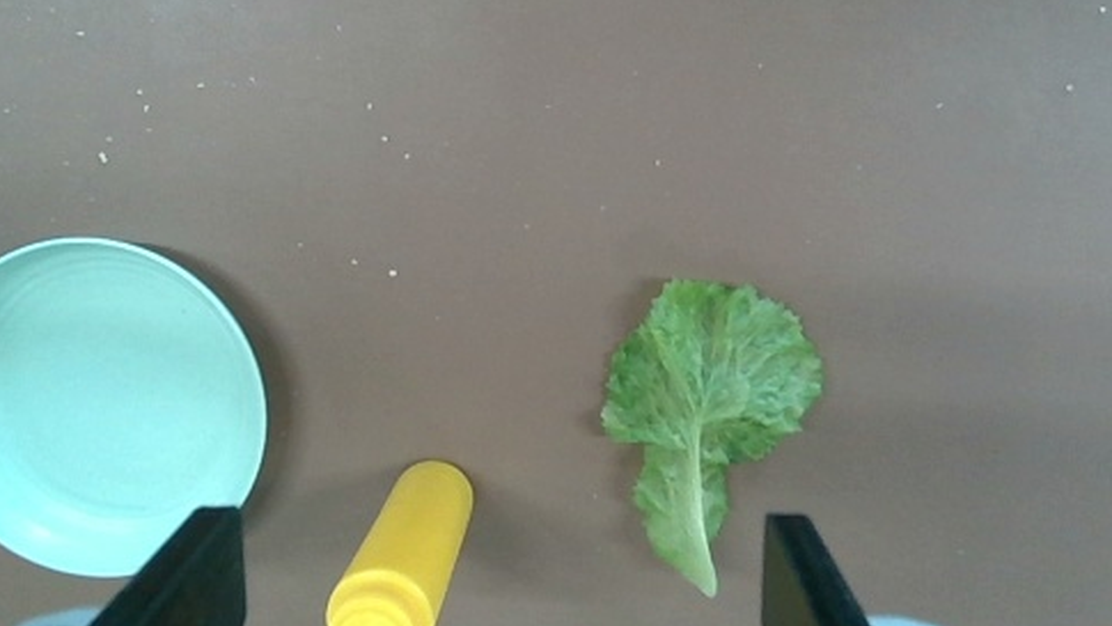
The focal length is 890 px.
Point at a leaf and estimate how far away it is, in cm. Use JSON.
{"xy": [718, 372], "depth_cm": 49.4}
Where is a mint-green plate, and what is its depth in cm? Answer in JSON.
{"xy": [92, 384], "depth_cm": 51.8}
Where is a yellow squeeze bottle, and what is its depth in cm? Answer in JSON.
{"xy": [388, 597], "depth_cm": 37.6}
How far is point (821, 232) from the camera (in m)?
0.50
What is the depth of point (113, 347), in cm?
51.5
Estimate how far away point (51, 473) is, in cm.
52.5
